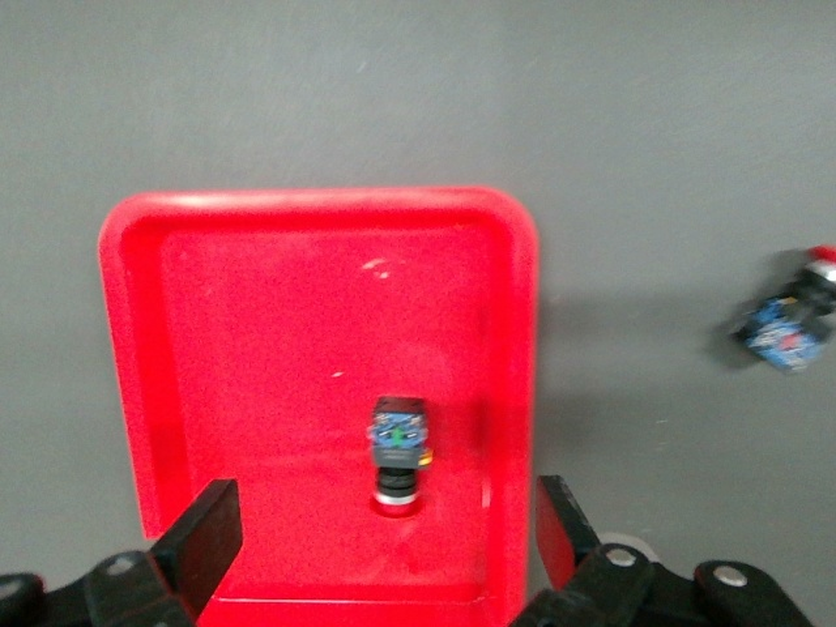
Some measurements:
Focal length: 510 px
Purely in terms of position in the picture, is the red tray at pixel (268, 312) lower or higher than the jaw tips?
higher
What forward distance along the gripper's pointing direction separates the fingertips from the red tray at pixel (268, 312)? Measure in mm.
179 millimeters
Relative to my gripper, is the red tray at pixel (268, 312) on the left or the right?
left
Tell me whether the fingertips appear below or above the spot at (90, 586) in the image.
above
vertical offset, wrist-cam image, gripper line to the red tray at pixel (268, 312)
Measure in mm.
51 millimeters up
